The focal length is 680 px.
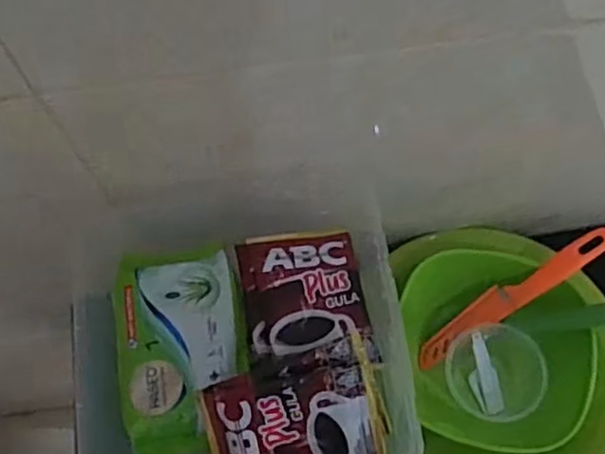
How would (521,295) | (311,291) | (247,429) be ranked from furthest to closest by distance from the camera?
(521,295)
(311,291)
(247,429)

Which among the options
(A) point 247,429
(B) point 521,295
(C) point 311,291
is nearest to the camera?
(A) point 247,429

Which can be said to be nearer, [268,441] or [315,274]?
[268,441]

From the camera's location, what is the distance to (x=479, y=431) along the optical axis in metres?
0.53

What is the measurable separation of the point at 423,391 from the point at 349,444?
0.16m

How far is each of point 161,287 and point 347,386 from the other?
5.54 inches

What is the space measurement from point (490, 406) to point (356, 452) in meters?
0.17

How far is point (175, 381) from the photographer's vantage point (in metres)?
0.42

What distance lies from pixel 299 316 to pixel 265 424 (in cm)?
7.2

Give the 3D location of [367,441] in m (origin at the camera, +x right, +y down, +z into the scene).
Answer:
(0.040, 0.134, 0.417)

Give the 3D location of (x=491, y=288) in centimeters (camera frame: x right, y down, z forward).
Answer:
(15.3, 5.0, 54.5)

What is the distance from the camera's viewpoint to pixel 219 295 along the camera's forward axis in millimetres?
449

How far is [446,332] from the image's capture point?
21.74 inches

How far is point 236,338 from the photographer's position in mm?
443

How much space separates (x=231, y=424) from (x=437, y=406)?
214mm

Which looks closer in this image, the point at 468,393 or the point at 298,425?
the point at 298,425

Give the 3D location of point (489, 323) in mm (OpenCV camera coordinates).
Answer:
(149, 77, 534)

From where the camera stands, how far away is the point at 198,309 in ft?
1.46

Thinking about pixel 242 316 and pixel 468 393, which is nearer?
pixel 242 316

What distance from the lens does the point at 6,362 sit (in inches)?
40.03

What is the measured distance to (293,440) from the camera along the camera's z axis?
16.10 inches

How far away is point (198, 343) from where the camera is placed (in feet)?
1.43

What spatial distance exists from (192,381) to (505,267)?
10.69 inches
